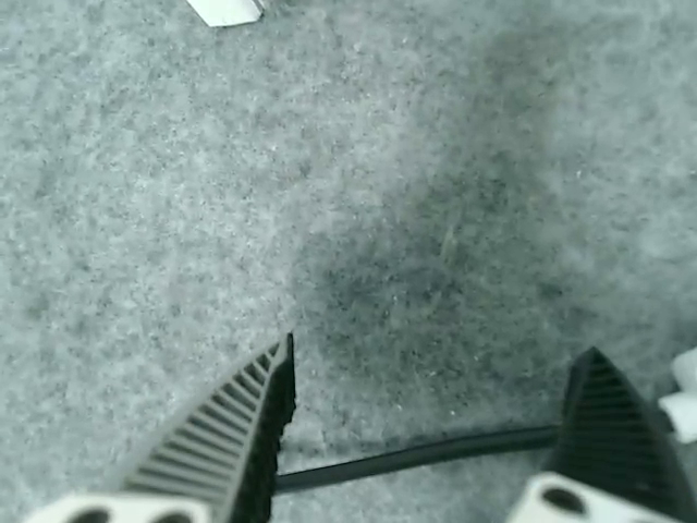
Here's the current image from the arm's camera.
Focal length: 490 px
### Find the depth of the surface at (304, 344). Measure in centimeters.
15.7

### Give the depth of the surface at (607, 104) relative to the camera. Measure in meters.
0.142

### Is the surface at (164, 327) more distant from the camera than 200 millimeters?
no

